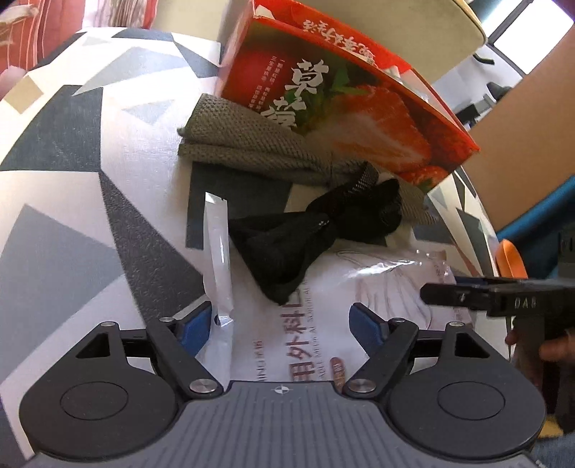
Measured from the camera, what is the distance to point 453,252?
0.352m

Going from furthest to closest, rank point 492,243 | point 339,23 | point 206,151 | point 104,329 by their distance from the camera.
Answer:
point 492,243
point 339,23
point 206,151
point 104,329

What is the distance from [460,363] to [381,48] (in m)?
0.472

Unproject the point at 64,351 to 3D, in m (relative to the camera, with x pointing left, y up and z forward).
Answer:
(0.132, -0.066, 0.112)

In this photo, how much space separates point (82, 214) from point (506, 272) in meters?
0.644

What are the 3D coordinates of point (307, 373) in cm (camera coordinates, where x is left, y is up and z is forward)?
(-1.6, -8.4, 15.8)

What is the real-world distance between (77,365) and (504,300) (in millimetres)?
230

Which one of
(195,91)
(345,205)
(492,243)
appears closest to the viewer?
(345,205)

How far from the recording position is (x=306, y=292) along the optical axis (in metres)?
0.186

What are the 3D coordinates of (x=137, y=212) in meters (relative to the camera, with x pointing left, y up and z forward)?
(0.107, 0.022, 0.177)

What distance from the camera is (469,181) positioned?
588mm

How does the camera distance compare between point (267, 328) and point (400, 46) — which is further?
point (400, 46)

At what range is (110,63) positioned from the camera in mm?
238

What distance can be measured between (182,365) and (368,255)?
20.0 cm

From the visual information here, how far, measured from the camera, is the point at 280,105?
216 mm

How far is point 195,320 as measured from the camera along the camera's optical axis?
111mm

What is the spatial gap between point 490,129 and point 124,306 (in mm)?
908

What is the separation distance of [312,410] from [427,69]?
63.0cm

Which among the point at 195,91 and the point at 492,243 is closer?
the point at 195,91

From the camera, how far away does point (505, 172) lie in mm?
535

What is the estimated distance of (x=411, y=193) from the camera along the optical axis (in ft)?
0.994

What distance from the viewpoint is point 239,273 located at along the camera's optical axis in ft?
0.598

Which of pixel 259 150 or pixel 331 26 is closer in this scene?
pixel 259 150
